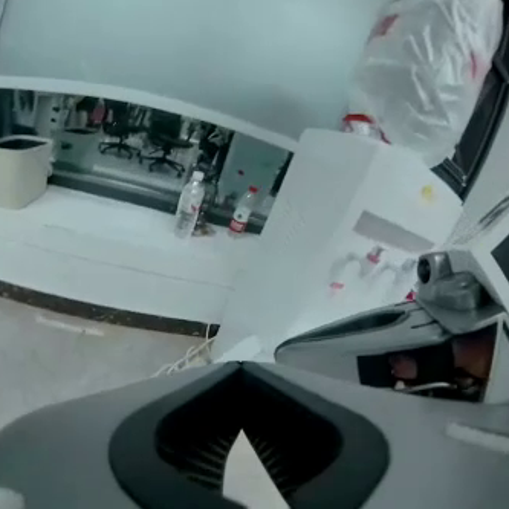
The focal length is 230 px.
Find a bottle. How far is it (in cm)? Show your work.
Location: (191, 199)
Endpoints: (180, 237), (199, 171)
Size in the image = sqrt((199 - 180)^2 + (237 - 171)^2) = 69 px
Physical size ≈ 22.3 cm
Depth = focal length * physical size / size in the image = 230 * 22.3 / 69 = 74.3 cm
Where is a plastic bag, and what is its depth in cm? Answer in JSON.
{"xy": [422, 87], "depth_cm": 29.3}
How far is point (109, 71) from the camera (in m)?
0.66
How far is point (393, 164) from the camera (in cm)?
30.5
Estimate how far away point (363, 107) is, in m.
0.36
